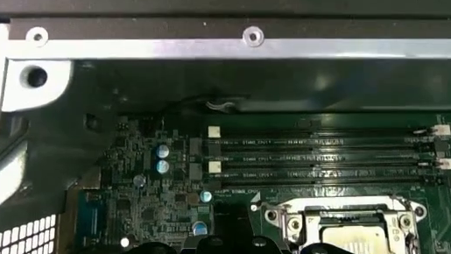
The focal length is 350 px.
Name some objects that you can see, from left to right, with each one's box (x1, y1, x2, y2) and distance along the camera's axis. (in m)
- black RAM slot: [206, 138, 433, 151], 0.224 m
- black RAM slot: [208, 166, 438, 181], 0.218 m
- black RAM slot: [219, 150, 434, 163], 0.222 m

